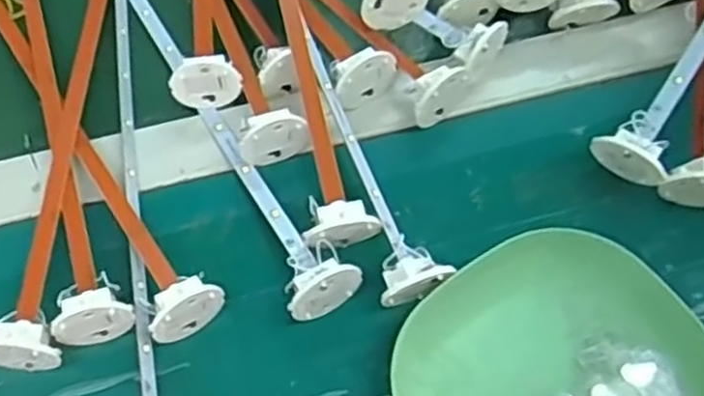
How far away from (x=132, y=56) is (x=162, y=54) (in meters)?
0.02

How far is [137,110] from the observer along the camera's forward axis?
1.429 feet

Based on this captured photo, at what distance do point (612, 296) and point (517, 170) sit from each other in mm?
85

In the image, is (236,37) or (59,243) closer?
(59,243)

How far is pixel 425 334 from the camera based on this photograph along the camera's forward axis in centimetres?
38.5

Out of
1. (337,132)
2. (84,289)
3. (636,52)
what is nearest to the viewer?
(84,289)

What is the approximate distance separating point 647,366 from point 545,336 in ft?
0.16

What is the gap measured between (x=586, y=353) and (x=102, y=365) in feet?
0.79

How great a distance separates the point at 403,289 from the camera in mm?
372

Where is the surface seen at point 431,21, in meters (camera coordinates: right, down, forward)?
(0.046, -0.103, 0.453)

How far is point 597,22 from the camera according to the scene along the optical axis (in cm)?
48.1

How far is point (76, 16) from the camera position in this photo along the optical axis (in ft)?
1.52

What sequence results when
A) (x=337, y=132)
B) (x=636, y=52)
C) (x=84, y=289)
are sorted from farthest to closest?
(x=636, y=52), (x=337, y=132), (x=84, y=289)

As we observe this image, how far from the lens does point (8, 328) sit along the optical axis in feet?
1.15

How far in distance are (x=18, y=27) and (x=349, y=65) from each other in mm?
209

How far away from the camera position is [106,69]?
442mm

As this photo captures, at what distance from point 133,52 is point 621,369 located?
322mm

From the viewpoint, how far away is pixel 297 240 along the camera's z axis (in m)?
0.39

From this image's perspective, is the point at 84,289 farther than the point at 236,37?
No

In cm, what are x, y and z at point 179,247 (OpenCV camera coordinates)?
(-9.2, 2.6, 40.2)

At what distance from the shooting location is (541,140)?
0.44m

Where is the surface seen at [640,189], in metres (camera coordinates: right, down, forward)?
(0.155, -0.005, 0.431)

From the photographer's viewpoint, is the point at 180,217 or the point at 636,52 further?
the point at 636,52
